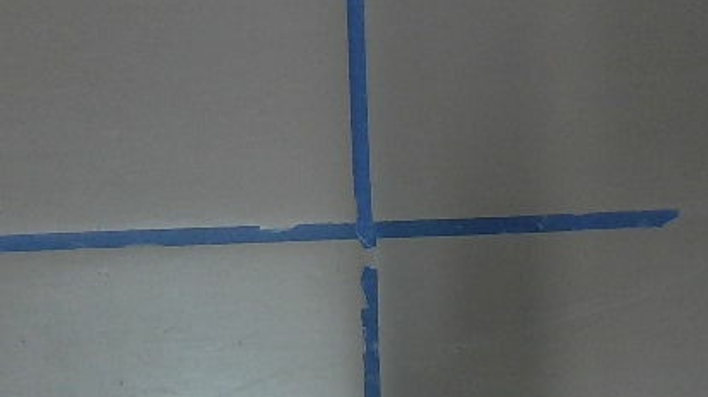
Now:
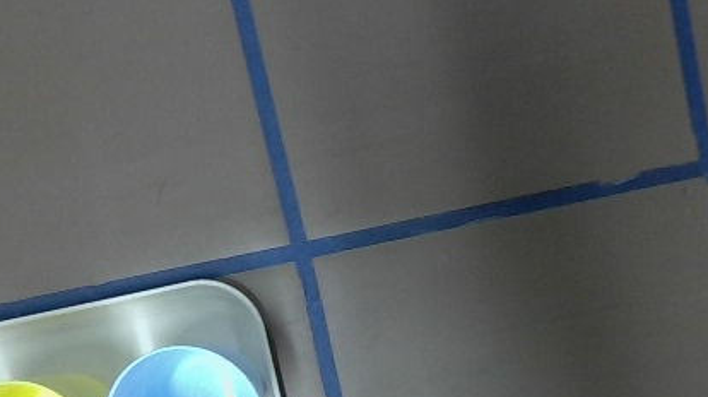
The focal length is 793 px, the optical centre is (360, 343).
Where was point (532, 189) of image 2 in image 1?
[193, 224]
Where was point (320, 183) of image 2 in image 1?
out of view
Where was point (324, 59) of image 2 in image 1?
[10, 66]
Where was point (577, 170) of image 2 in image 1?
[238, 213]
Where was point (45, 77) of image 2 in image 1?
out of view
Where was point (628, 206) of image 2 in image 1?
[282, 256]
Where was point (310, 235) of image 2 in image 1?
out of view
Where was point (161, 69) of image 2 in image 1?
out of view
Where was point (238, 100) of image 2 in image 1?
out of view
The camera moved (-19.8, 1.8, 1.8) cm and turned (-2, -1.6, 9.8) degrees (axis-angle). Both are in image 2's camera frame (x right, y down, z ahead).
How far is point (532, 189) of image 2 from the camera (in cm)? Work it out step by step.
Match in image 1: (193, 224)
Lens distortion: small
Without the rotation = (193, 224) rotated by (2, 1.6, -9.8) degrees = (195, 225)
Parallax in x = 195 - 532 = -337 px
Pixels from centre = 195 - 360 = -165 px
Depth = (focal length * move right - pixels from centre * move ahead) / parallax = (793 * (-19.8) - (-165) * 1.8) / (-337) = (-15701.4 - (-297)) / (-337) = -15404.4 / (-337) = 45.7 cm
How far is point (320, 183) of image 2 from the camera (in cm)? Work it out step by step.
Match in image 1: out of view, so can't triangulate
Depth by eye: about 45.6 cm
